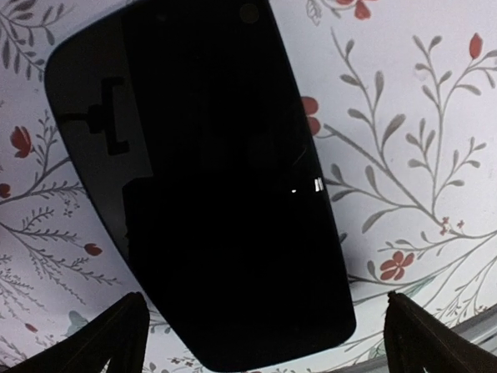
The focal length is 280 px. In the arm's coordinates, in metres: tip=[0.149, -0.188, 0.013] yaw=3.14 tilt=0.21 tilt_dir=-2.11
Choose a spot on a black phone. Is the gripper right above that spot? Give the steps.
Black phone: at (232, 251)
Going straight down, the gripper lands at: (263, 305)
Error right in the image ≈ -0.010 m
Error up in the image ≈ 0.026 m
Image right, in the arm's axes = (cos(yaw), sin(yaw)) = (cos(3.14), sin(3.14)) = (-1.000, 0.002)
Image up, in the arm's axes = (-sin(yaw), cos(yaw)) = (-0.002, -1.000)
Move = error right * image right + error up * image up = -0.010 * (-1.000, 0.002) + 0.026 * (-0.002, -1.000) = (0.010, -0.026) m
Target = tip + move = (0.149, -0.188) + (0.010, -0.026) = (0.159, -0.214) m
Distance to move = sqrt(0.010^2 + (-0.026)^2) = 0.028 m
Lined up (within 0.02 m)? 0.028 >= 0.02, so no
